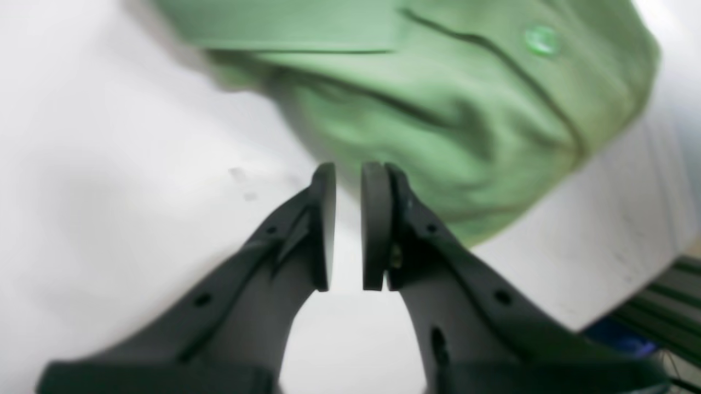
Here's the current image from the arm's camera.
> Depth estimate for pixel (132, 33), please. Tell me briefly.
It's roughly 204 mm from the lens.
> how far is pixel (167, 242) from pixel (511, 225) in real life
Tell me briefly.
230 mm
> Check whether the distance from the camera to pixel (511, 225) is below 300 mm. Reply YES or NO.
YES
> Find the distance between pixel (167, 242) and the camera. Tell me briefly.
Approximately 206 mm.
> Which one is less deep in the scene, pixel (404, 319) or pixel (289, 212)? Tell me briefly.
Pixel (289, 212) is the nearer one.
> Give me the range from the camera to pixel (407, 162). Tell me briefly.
Somewhere near 184 mm.
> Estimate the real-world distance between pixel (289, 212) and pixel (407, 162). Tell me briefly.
roughly 109 mm
